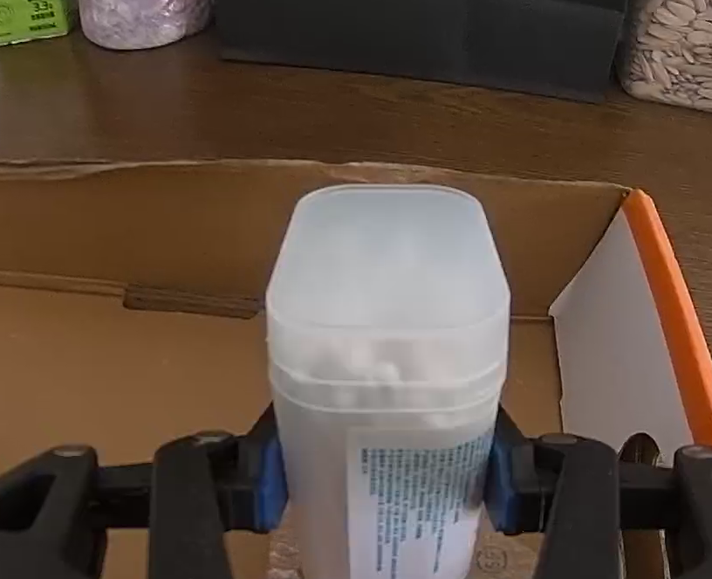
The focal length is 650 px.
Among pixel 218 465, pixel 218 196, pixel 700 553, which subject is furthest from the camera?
pixel 218 196

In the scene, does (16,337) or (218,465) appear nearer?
(218,465)

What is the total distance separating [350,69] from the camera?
402 millimetres

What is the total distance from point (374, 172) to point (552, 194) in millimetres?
60

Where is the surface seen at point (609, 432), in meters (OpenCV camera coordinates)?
(0.078, 0.045, 0.189)

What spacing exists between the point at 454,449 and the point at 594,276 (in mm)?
141

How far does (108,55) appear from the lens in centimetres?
43.3

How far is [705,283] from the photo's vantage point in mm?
273

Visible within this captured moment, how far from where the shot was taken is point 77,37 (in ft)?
1.492

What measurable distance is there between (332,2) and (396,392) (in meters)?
0.339

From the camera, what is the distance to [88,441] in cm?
21.9

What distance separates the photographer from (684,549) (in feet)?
0.236

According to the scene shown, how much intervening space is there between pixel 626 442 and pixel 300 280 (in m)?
0.128

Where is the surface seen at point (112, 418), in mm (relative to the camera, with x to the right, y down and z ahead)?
(-90, 48, 225)

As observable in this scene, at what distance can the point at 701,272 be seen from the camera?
278mm

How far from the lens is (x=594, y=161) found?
33.7 cm

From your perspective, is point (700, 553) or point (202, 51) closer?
point (700, 553)

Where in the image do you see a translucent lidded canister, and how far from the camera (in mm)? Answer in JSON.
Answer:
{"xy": [390, 323], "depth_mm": 93}
